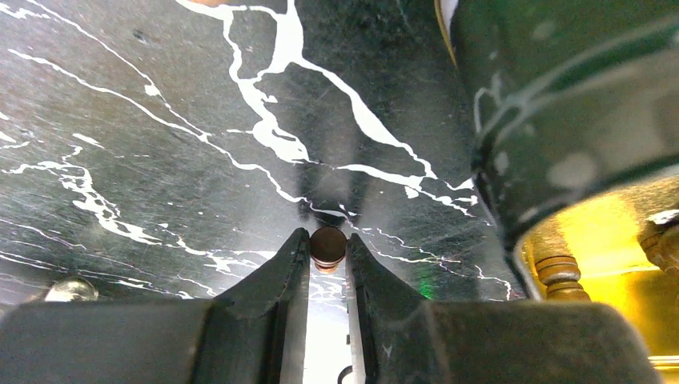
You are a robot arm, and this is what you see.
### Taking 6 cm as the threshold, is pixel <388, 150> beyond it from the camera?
Yes.

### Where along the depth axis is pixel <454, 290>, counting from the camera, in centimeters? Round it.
20 cm.

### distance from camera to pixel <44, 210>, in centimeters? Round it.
15 cm.

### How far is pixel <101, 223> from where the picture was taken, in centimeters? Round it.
16 cm.

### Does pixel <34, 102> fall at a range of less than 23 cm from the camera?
Yes.

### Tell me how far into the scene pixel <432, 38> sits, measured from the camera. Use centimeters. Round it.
7 cm.

